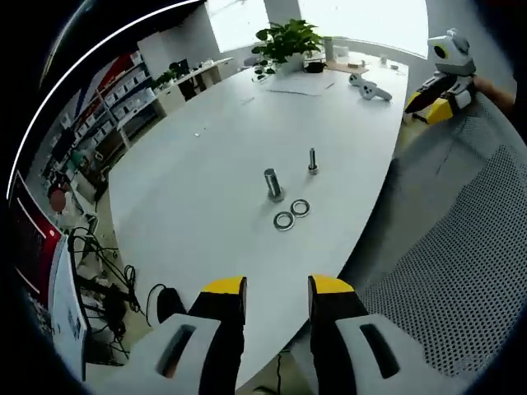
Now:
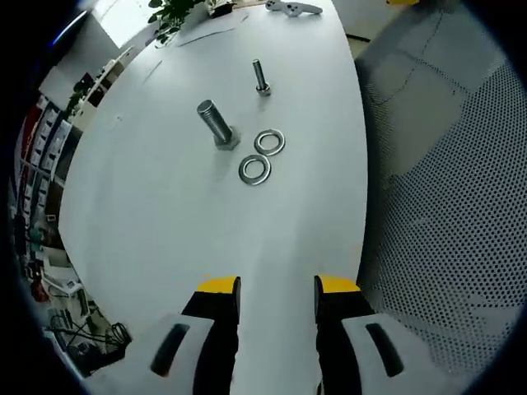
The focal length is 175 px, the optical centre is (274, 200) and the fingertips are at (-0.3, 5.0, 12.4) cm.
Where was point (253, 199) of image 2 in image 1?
[274, 240]
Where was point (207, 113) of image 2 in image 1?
[268, 177]
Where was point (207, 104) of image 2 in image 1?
[271, 171]
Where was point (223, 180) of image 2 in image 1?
[262, 219]
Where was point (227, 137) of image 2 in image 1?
[276, 193]
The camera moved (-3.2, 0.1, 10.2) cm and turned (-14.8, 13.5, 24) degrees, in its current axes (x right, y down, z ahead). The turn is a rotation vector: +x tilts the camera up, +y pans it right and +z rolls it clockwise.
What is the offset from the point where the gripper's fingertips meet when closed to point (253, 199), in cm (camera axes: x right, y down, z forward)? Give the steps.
Match in image 1: (274, 240)
Lens distortion: too large to triangulate
Depth by eye ≈ 18.2 cm
Right of the camera = (x - centre x) · depth / focal length = (253 - 274) · 18.2 / 175 = -2.2 cm
Down from the camera = (y - centre y) · depth / focal length = (199 - 200) · 18.2 / 175 = -0.1 cm
From the fingertips = (right, down, depth) - fingertips = (-2.2, -0.1, 18.2) - (-0.3, 5.0, 12.4) = (-1.9, -5.1, 5.8) cm
If I closed now, would that point be between the fingertips? no
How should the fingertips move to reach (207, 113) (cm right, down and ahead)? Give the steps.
Match in image 1: (268, 177)
Lens distortion: too large to triangulate
Depth by eye ≈ 14.4 cm
Right of the camera ≈ -6.5 cm
Down from the camera ≈ -8.3 cm
From the fingertips = (right, down, depth) - fingertips = (-6.5, -8.3, 14.4) - (-0.3, 5.0, 12.4) = (-6.2, -13.3, 2.0) cm
If I closed now, would that point be between the fingertips? no
